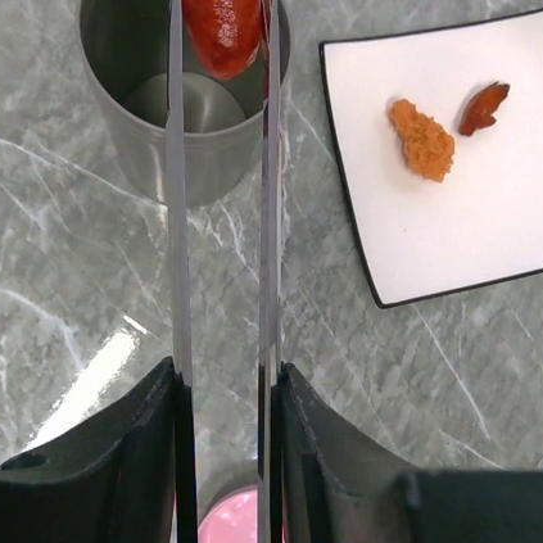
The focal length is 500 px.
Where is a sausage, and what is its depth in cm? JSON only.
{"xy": [224, 32], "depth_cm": 16.1}
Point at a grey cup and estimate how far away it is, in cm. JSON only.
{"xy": [152, 130], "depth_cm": 24.2}
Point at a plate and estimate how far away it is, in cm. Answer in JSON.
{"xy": [512, 217], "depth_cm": 41.9}
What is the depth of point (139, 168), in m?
0.34
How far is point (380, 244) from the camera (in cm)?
39.9
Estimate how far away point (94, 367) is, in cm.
38.2
